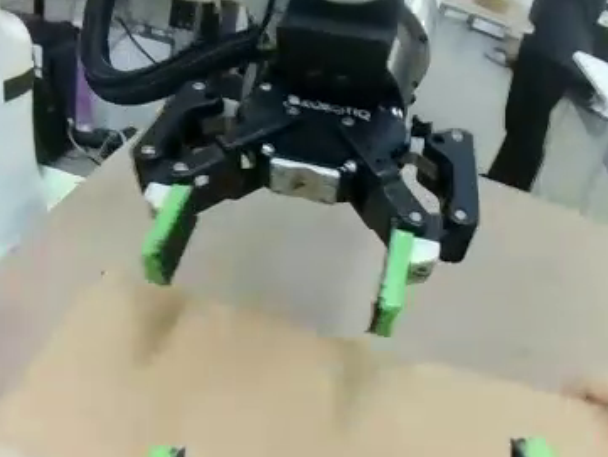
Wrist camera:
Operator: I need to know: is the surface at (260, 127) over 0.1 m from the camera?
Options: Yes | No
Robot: Yes
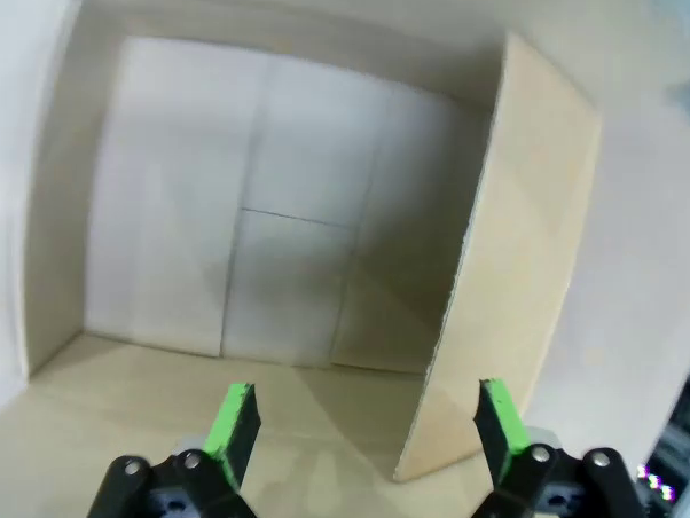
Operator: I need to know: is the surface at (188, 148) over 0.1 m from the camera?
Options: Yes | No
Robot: Yes
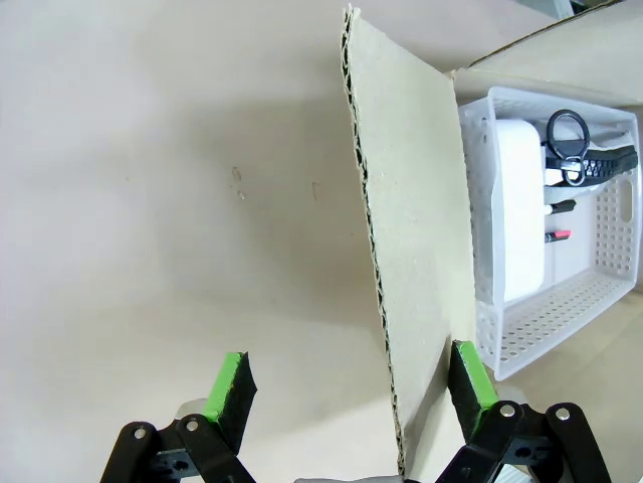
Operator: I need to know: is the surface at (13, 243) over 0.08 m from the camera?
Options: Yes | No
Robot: Yes
